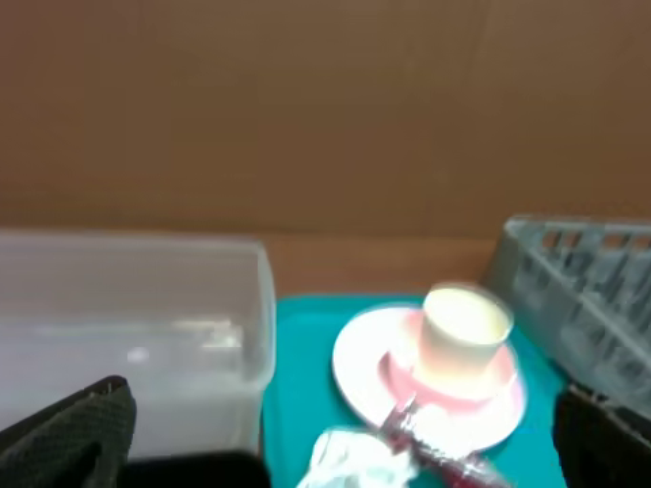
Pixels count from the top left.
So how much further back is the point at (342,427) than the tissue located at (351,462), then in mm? 81 mm
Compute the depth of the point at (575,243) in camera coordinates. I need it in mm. 601 mm
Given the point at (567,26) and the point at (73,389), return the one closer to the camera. The point at (73,389)
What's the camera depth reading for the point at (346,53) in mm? 562 mm
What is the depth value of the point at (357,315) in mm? 511 mm
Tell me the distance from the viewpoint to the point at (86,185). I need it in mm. 594 mm
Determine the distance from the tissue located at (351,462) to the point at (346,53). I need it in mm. 474 mm
